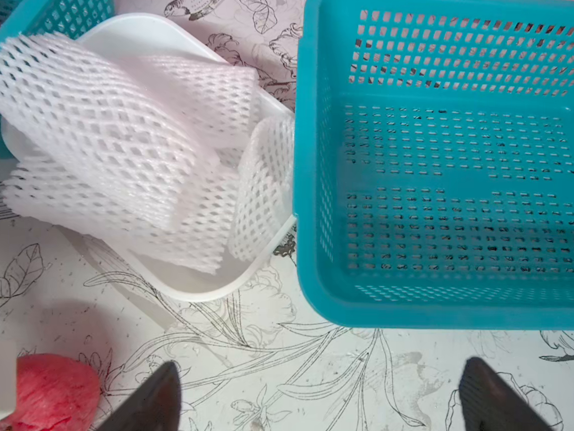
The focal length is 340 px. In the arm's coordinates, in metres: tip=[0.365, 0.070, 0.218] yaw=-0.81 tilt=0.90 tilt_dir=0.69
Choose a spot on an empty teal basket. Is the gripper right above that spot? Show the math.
Empty teal basket: at (525, 310)
Spot straight below the gripper: (301, 363)
Gap right in the image ≈ 0.132 m
Gap up in the image ≈ 0.030 m
Image right, in the arm's axes = (cos(yaw), sin(yaw)) = (cos(-0.81), sin(-0.81)) = (0.689, -0.724)
Image up, in the arm's axes = (-sin(yaw), cos(yaw)) = (0.724, 0.689)
Move = gap right × image right + gap up × image up = 0.132 × (0.689, -0.724) + 0.030 × (0.724, 0.689) = (0.113, -0.075) m
Target = tip + move = (0.365, 0.070) + (0.113, -0.075) = (0.478, -0.005) m
Distance to move = √(0.113² + (-0.075)²) = 0.136 m
Lined up (within 0.02 m)? 0.136 ≥ 0.02, so no
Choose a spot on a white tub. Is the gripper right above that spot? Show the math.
White tub: at (160, 28)
Spot straight below the gripper: (301, 363)
Gap right in the image ≈ -0.142 m
Gap up in the image ≈ 0.262 m
Image right, in the arm's axes = (cos(yaw), sin(yaw)) = (cos(-0.81), sin(-0.81)) = (0.689, -0.724)
Image up, in the arm's axes = (-sin(yaw), cos(yaw)) = (0.724, 0.689)
Move = gap right × image right + gap up × image up = -0.142 × (0.689, -0.724) + 0.262 × (0.724, 0.689) = (0.092, 0.283) m
Target = tip + move = (0.365, 0.070) + (0.092, 0.283) = (0.457, 0.353) m
Distance to move = √(0.092² + 0.283²) = 0.298 m
Lined up (within 0.02 m)? 0.298 ≥ 0.02, so no
